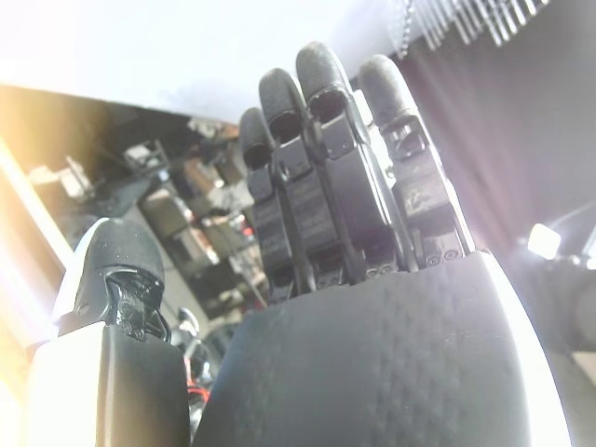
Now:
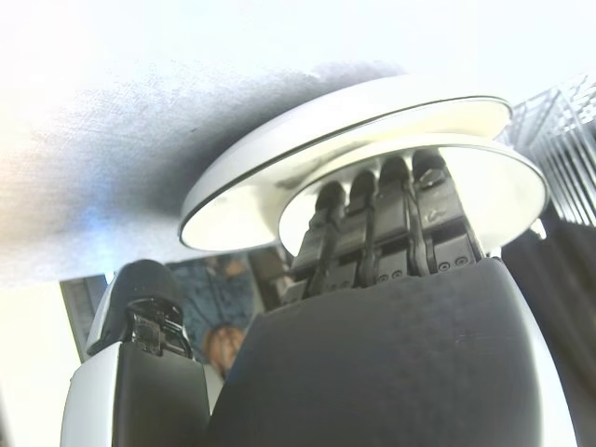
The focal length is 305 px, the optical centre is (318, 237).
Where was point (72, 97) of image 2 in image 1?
out of view
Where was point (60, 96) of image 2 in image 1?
out of view
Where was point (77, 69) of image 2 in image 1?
out of view
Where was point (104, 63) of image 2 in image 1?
out of view
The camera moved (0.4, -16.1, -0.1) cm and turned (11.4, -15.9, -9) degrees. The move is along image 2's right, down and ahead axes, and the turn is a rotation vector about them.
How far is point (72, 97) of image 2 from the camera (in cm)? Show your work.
Same point in image 1: out of view, so can't triangulate
Depth by eye ≈ 8.4 cm
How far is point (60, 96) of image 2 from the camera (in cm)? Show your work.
Same point in image 1: out of view, so can't triangulate
Depth by eye ≈ 8.3 cm
